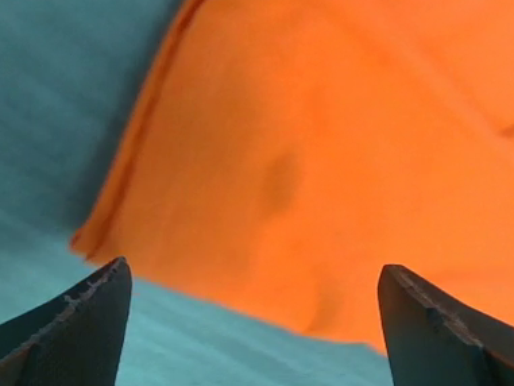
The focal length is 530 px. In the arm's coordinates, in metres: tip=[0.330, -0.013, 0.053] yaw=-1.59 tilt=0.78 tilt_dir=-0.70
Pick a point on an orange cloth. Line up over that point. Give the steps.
Orange cloth: pixel (436, 78)
Going straight down, the gripper lands at: (194, 232)
Gap right in the picture ≈ 0.113 m
Gap up in the picture ≈ 0.049 m
Picture right, in the arm's axes = (cos(yaw), sin(yaw)) = (cos(-1.59), sin(-1.59)) = (-0.019, -1.000)
Picture up, in the arm's axes = (-sin(yaw), cos(yaw)) = (1.000, -0.019)
Move = gap right × picture right + gap up × picture up = 0.113 × (-0.019, -1.000) + 0.049 × (1.000, -0.019) = (0.047, -0.114) m
Goal = tip + move = (0.330, -0.013) + (0.047, -0.114) = (0.377, -0.127) m
Distance to move = √(0.047² + (-0.114)²) = 0.123 m
Lined up before the move (within 0.02 m)? 0.123 ≥ 0.02, so no
